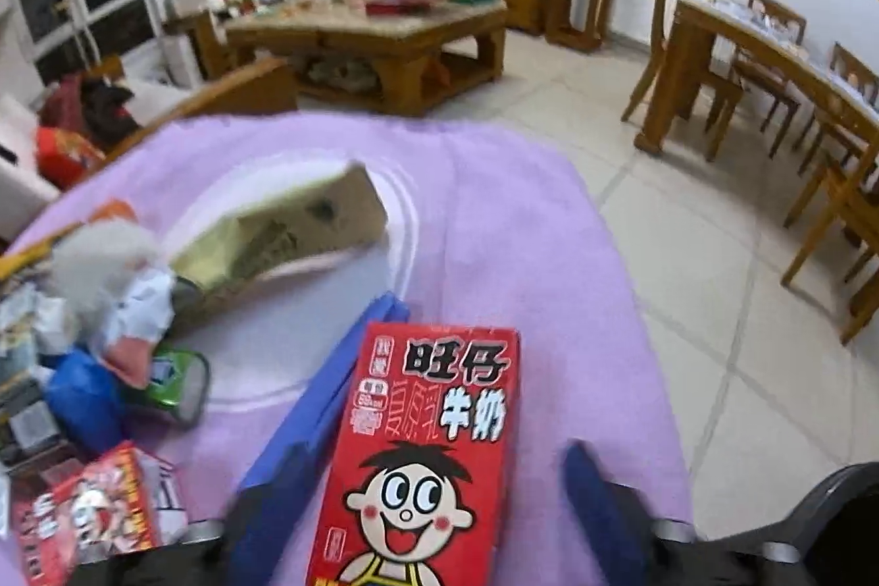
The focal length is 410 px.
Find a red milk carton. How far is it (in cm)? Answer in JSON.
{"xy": [414, 495], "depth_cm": 10.7}
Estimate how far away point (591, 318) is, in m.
0.172
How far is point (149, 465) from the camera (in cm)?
11.7
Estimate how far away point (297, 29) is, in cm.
126.6
